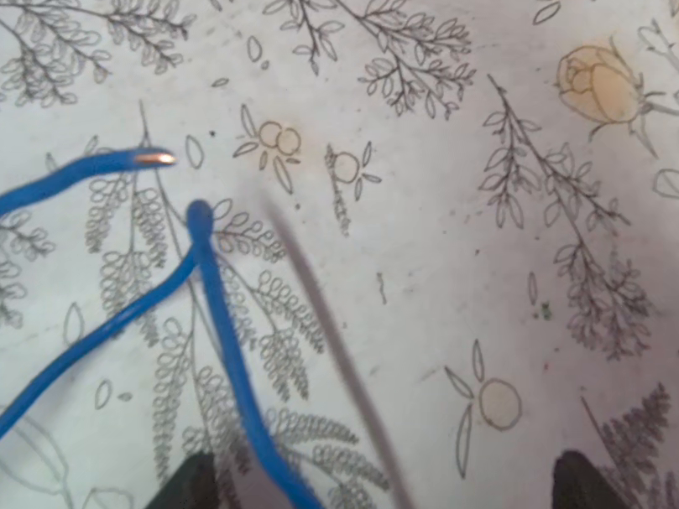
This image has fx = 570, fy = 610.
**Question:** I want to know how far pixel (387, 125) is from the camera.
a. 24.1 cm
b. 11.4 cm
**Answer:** b

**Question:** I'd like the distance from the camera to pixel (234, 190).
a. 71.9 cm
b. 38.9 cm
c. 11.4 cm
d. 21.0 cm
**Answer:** c

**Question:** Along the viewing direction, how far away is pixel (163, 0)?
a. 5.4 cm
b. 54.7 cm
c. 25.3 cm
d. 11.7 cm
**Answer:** d

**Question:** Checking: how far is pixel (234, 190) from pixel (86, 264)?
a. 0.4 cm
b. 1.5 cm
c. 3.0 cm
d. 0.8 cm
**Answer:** c

